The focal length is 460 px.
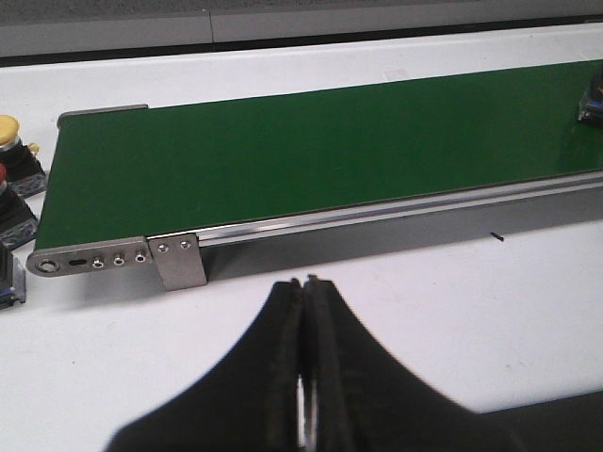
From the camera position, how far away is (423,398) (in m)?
0.07

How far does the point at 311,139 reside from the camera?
403 mm

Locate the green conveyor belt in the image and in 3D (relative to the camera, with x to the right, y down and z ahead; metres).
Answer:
[310,155], at (0.007, -0.042, 0.389)

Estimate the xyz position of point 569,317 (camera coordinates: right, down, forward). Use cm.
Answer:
(21.3, 9.0, 37.2)

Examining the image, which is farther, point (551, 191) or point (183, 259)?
point (551, 191)

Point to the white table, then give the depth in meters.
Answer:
(529, 310), 0.376 meters

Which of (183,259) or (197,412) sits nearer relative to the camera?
(197,412)

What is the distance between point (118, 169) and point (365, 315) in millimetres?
230

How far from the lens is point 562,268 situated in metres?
0.40

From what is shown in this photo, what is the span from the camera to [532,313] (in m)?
0.37

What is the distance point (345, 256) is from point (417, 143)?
117mm

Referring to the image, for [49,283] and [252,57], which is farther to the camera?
[252,57]

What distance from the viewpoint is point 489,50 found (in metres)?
0.63

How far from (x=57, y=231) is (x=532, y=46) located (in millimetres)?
628

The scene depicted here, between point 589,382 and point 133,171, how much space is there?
380mm

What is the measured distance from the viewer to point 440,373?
341 mm

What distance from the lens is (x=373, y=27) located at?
63.8 cm

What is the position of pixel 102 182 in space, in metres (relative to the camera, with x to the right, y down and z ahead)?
(-0.157, -0.018, 0.364)

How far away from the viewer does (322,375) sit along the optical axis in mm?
78
